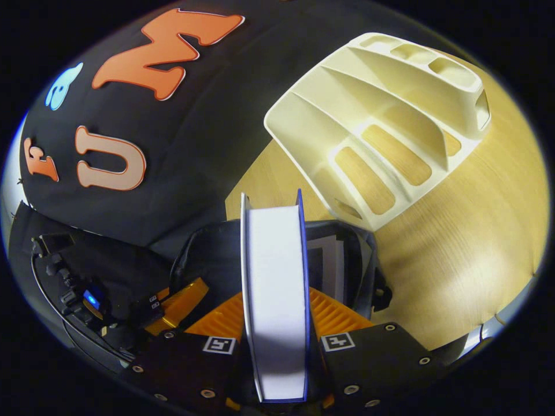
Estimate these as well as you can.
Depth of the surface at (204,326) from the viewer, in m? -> It's about 0.079 meters away.
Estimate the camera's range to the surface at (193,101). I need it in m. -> It's about 0.382 meters away.
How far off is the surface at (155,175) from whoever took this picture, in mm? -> Approximately 533 millimeters.
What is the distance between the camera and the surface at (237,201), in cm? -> I'd estimate 69.1 centimeters.
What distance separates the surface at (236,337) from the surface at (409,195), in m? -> It comes to 0.293 meters.
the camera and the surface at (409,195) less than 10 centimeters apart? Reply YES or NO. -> NO.
